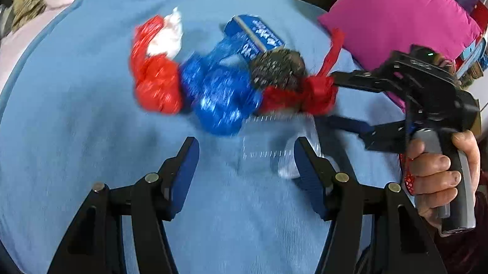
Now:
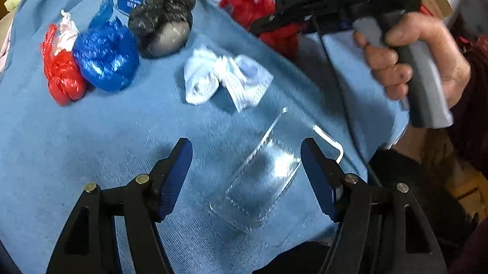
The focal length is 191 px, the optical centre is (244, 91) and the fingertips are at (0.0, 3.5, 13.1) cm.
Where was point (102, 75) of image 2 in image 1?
[219, 123]
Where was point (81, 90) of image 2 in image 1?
[177, 110]
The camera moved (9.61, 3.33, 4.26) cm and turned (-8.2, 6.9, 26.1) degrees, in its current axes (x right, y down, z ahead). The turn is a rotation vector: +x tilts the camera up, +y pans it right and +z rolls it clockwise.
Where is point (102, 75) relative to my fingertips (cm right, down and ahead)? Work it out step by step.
Match in image 1: (219, 123)
Lens distortion: too large to triangulate
Depth by eye ≈ 14.2 cm
Right of the camera ≈ -13.3 cm
Down from the camera ≈ -1.5 cm
Offset = (right, down, depth) - fingertips = (-13.3, -1.5, 14.2) - (0.0, 3.5, 13.1) = (-13.3, -5.0, 1.1) cm
Between the fingers? no
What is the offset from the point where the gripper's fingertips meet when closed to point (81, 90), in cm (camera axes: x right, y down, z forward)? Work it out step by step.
Match in image 1: (177, 110)
Lens distortion: too large to triangulate
Depth by eye ≈ 15.8 cm
Right of the camera ≈ -18.7 cm
Down from the camera ≈ -0.1 cm
Offset = (right, down, depth) - fingertips = (-18.7, -0.1, 15.8) - (0.0, 3.5, 13.1) = (-18.7, -3.6, 2.7) cm
Between the fingers? no
